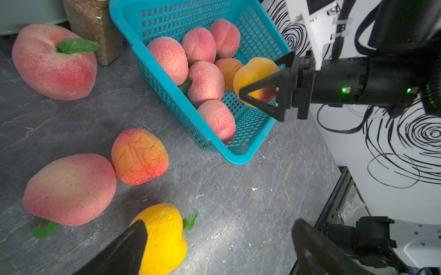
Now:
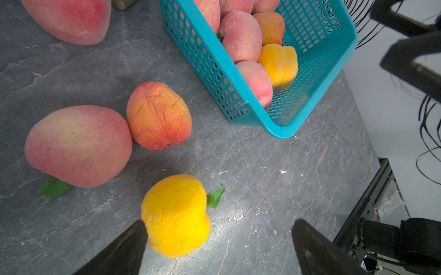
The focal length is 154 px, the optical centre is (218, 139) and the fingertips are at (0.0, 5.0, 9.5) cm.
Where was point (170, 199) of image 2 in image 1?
[150, 227]
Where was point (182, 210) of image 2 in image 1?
[160, 235]
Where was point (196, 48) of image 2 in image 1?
[167, 98]
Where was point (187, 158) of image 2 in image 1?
[166, 187]
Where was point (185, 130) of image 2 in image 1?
[162, 166]
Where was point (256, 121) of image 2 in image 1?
[219, 152]
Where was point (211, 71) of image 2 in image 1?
[181, 114]
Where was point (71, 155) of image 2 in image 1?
[66, 201]
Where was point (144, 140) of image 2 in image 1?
[127, 178]
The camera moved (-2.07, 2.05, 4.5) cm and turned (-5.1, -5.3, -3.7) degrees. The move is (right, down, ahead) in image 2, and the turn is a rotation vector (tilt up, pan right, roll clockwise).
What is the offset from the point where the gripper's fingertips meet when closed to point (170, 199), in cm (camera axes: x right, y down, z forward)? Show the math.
Same point in image 1: (150, 227)
Lens distortion: small
Corrected for the turn = (150, 227) rotated by (5.1, 5.3, 3.7) degrees = (164, 203)
Shift in x = 164 - 170 = -6 px, too small to triangulate
Depth by eye ≈ 14.3 cm
Right of the camera ≈ -4.5 cm
Down from the camera ≈ 5.3 cm
Offset = (right, down, depth) - fingertips = (-4.5, 5.3, 14.3) - (0.0, 5.0, 9.5) = (-4.5, 0.3, 4.8) cm
Between the fingers? no
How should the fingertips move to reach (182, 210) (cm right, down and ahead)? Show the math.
Same point in image 1: (160, 235)
Lens distortion: small
Corrected for the turn = (160, 235) rotated by (5.1, 5.3, 3.7) degrees = (173, 211)
Shift in x = 173 - 182 = -9 px, too small to triangulate
Depth by eye ≈ 14.3 cm
Right of the camera ≈ -3.4 cm
Down from the camera ≈ 6.2 cm
Offset = (right, down, depth) - fingertips = (-3.4, 6.2, 14.3) - (0.0, 5.0, 9.5) = (-3.4, 1.2, 4.8) cm
Between the fingers? no
